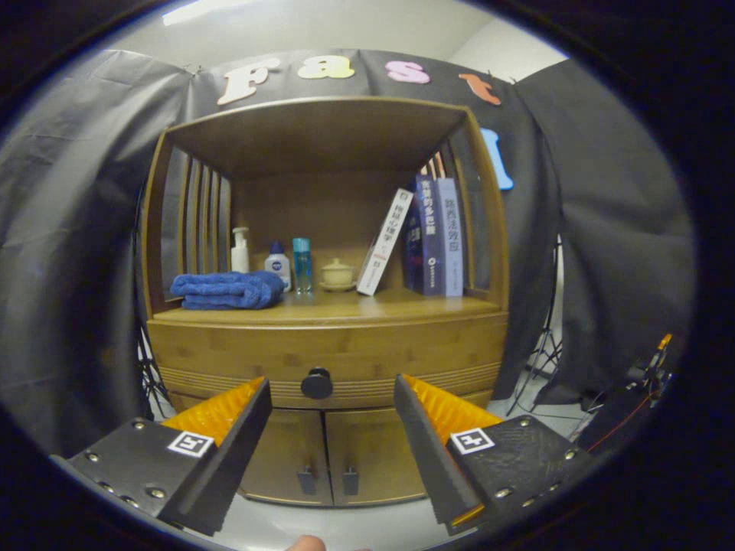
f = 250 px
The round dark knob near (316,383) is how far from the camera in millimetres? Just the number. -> 257
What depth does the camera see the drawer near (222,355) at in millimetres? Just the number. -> 281
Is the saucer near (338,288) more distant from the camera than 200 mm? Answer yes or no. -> yes
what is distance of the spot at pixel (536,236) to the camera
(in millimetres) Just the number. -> 802
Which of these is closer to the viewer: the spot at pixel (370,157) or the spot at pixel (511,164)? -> spot at pixel (370,157)
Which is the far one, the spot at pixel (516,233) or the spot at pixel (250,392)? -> spot at pixel (516,233)
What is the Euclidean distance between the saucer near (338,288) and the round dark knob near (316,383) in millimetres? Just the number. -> 324
